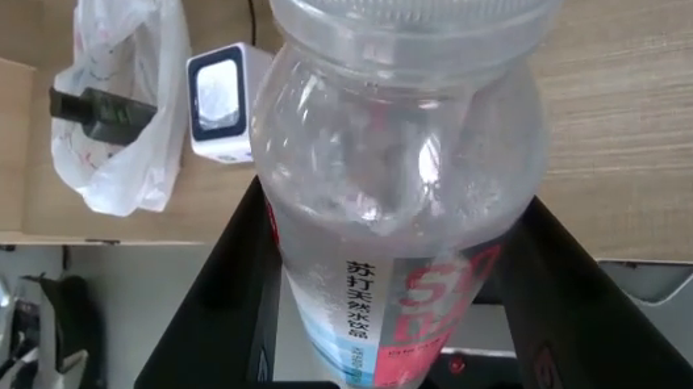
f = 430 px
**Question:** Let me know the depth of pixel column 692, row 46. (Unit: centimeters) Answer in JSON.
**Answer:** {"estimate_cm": 28.0}

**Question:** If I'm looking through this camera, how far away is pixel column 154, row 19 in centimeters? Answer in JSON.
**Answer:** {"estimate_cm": 56.8}

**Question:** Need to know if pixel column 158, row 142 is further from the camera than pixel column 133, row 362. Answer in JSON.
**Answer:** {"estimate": false}

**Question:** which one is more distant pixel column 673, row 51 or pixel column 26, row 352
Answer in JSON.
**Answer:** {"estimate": "pixel column 26, row 352"}

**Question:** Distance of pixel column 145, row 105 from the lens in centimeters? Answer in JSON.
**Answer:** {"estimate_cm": 56.0}

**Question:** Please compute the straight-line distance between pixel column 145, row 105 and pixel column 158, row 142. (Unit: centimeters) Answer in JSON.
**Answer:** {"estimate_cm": 9.2}

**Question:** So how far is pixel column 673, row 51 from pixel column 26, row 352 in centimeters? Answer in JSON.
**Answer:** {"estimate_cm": 222.3}

